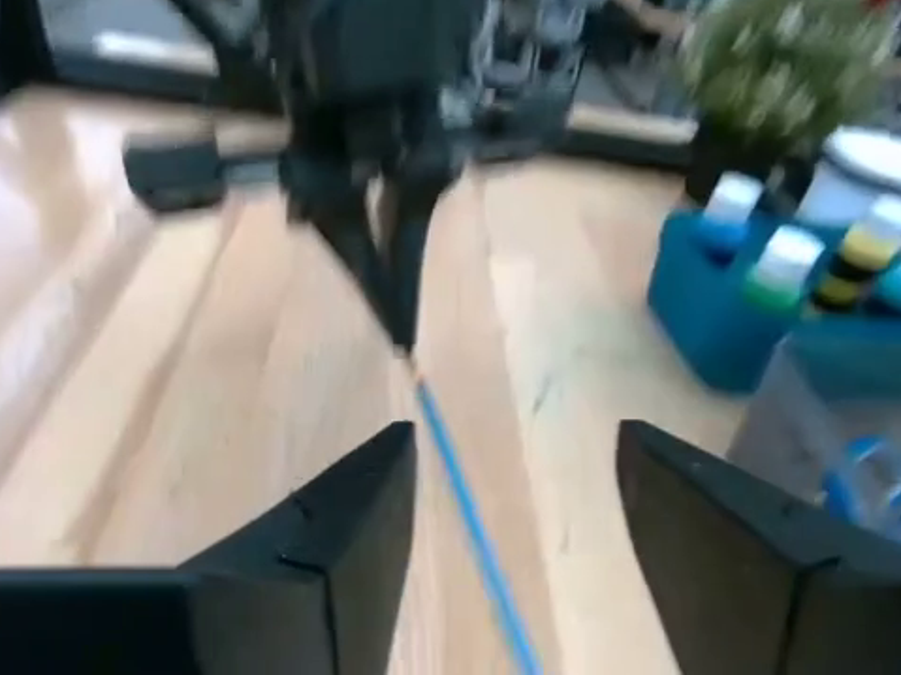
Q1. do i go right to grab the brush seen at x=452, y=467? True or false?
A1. false

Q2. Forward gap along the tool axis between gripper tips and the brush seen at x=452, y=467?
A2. 0.168 m

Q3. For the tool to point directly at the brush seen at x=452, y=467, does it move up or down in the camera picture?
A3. down

